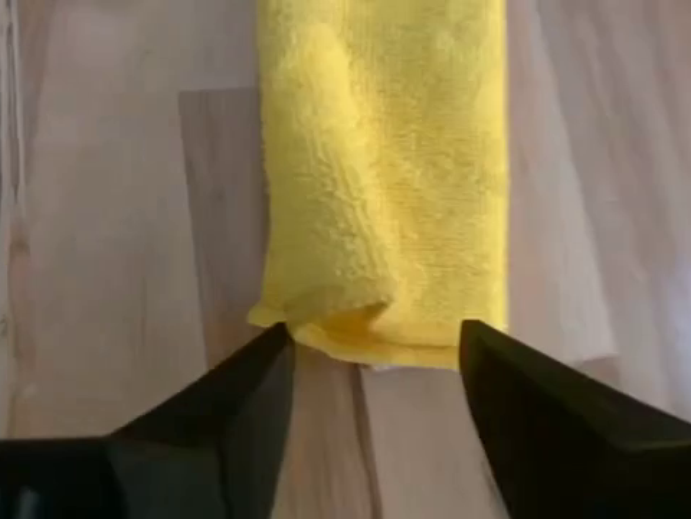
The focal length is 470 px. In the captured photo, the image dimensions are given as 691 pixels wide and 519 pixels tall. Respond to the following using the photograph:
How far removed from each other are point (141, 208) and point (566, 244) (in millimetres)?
138

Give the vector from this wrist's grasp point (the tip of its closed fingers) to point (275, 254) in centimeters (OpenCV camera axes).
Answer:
(-2.5, -2.0, 0.4)

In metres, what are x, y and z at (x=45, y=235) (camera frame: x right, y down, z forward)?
(-0.084, -0.007, 0.127)

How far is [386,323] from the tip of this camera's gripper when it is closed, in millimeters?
10

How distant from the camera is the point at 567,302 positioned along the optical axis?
0.515 ft

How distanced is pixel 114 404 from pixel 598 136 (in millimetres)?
182

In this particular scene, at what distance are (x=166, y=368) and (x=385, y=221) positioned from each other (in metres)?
0.073

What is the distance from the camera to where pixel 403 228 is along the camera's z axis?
0.411 ft

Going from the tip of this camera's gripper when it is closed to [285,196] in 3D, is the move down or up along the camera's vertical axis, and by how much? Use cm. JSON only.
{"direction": "up", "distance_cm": 3.4}

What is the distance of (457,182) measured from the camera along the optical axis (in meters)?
0.130

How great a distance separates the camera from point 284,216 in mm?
112

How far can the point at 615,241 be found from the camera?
6.48 inches

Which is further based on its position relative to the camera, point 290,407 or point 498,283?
point 498,283

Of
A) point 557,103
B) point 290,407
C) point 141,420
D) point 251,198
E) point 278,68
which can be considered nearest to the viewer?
point 141,420

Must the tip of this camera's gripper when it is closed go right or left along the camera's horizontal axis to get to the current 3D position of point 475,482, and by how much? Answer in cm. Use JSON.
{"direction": "right", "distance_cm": 3.1}

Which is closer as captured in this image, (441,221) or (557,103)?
(441,221)

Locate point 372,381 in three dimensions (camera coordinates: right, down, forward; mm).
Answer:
(8, 36, 139)

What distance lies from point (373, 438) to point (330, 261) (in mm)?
62

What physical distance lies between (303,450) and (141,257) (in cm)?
7.2

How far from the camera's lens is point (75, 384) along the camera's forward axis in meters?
0.123

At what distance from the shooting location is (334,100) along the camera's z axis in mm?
121

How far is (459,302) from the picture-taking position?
124 mm

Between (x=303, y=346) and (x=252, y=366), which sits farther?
(x=303, y=346)

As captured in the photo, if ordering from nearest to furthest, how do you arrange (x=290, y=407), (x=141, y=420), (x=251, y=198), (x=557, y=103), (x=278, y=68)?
1. (x=141, y=420)
2. (x=290, y=407)
3. (x=278, y=68)
4. (x=251, y=198)
5. (x=557, y=103)

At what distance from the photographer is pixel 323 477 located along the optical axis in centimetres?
13.2

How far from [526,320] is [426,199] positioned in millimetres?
57

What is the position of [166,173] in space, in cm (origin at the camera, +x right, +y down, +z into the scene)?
(-5.3, -2.5, 13.7)
